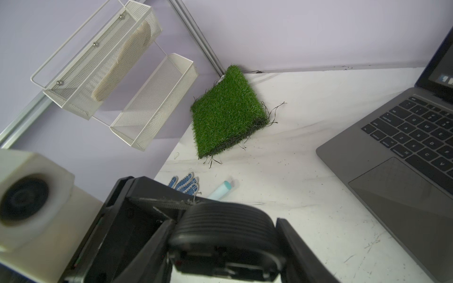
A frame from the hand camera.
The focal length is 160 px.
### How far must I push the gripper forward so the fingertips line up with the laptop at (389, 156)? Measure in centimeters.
17.3 cm

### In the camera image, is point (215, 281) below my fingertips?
yes

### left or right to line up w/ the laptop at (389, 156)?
right

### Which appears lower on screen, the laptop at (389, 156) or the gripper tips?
the gripper tips

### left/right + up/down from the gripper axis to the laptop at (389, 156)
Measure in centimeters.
right: 28.6 cm and down: 6.2 cm

